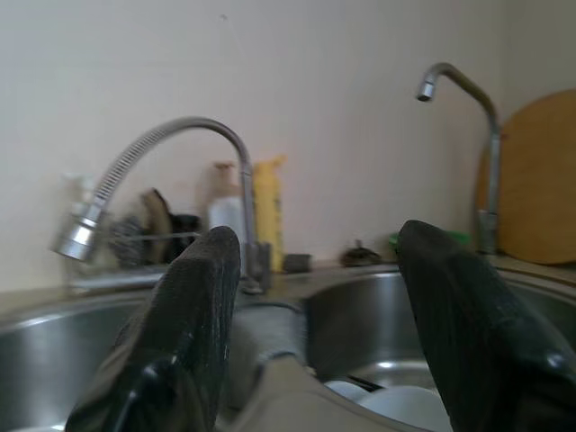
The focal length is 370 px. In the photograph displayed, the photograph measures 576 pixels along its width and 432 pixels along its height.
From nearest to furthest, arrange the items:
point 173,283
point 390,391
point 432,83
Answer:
point 173,283 → point 390,391 → point 432,83

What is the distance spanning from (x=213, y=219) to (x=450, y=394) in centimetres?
52.6

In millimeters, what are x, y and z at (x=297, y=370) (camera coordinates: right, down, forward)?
(10, 151, 339)

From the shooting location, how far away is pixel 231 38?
61.6 cm

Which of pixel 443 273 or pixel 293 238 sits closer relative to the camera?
pixel 443 273

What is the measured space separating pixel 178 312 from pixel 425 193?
0.763 metres

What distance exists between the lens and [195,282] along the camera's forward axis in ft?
0.219

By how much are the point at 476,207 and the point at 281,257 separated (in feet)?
1.458

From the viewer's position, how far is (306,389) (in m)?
0.311

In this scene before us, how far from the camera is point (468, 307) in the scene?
0.063 meters

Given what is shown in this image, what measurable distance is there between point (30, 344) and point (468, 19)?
1001mm

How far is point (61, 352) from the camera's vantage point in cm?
48.2

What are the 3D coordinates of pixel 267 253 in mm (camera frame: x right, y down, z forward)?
(-27, 63, 517)

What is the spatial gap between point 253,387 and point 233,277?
304 mm

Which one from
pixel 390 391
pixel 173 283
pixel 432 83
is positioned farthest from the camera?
pixel 432 83

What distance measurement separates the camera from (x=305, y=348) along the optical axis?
1.305ft

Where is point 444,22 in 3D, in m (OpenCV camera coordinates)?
(0.342, -0.406, 0.791)

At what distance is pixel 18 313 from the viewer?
1.613ft

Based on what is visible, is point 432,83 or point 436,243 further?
point 432,83

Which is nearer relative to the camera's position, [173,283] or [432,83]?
[173,283]

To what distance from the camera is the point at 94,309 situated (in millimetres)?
511

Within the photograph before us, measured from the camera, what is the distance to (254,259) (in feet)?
1.744

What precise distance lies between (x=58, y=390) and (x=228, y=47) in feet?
1.852
